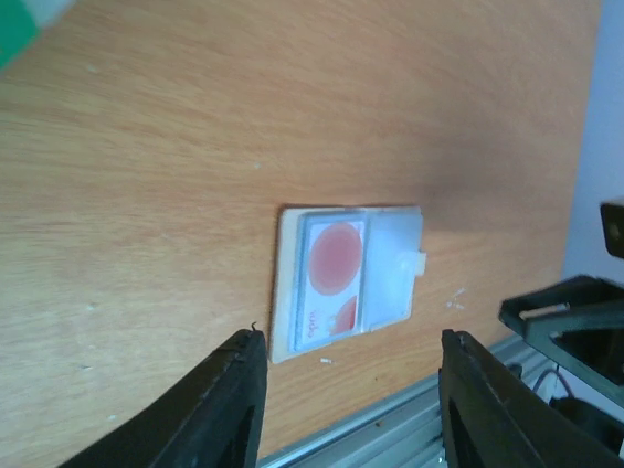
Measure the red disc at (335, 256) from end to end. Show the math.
Physical size ~ 5.1 cm
Edge pixels: (335, 224), (335, 294)
Size in pixels = 294 - 224 = 70 px
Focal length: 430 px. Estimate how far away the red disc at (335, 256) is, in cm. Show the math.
Distance = focal length * physical size / size in pixels = 430 * 5.1 / 70 = 31.3 cm
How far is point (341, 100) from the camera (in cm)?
30.6
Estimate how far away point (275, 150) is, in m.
0.27
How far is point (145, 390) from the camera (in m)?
0.23
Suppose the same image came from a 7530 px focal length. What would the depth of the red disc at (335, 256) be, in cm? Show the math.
Distance = focal length * physical size / size in pixels = 7530 * 5.1 / 70 = 548.6 cm
